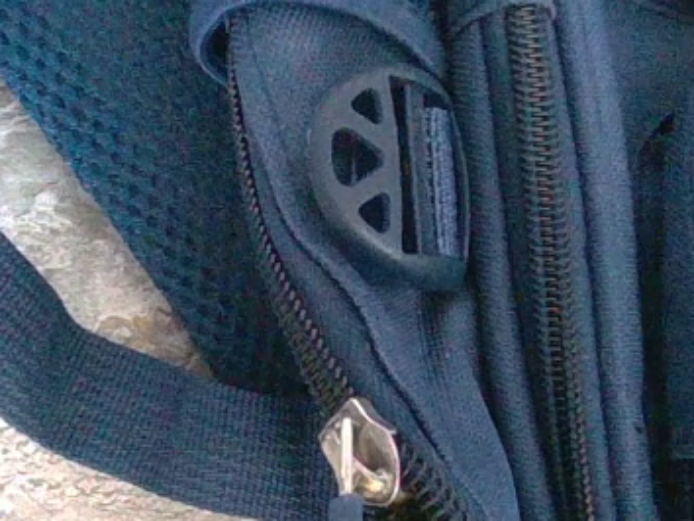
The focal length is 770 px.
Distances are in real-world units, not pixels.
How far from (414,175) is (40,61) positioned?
0.07 m

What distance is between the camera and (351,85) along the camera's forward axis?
0.399ft

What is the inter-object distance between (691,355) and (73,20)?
0.415 ft

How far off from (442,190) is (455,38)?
0.03 m

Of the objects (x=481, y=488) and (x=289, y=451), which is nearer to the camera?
(x=481, y=488)

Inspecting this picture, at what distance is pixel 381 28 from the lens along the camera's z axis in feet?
0.42

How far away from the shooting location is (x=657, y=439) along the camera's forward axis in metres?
0.13

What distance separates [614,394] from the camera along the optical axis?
124 mm

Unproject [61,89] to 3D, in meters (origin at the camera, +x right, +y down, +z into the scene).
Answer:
(-0.054, -0.032, 0.146)

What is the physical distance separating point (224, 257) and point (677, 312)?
8.5cm

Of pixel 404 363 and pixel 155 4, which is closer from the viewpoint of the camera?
pixel 404 363

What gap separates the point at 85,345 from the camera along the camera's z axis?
0.474ft

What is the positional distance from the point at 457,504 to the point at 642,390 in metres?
0.04

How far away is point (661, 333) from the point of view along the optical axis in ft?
0.44

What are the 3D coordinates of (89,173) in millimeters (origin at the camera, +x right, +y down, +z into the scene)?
(-49, -16, 147)

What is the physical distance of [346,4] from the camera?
0.13 meters

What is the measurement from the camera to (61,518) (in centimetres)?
14.3

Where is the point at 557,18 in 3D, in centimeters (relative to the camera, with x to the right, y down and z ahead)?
(3.5, -4.1, 13.3)

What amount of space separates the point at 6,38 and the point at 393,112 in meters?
0.08

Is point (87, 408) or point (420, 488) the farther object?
point (87, 408)

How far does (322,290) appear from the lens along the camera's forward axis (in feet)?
0.38
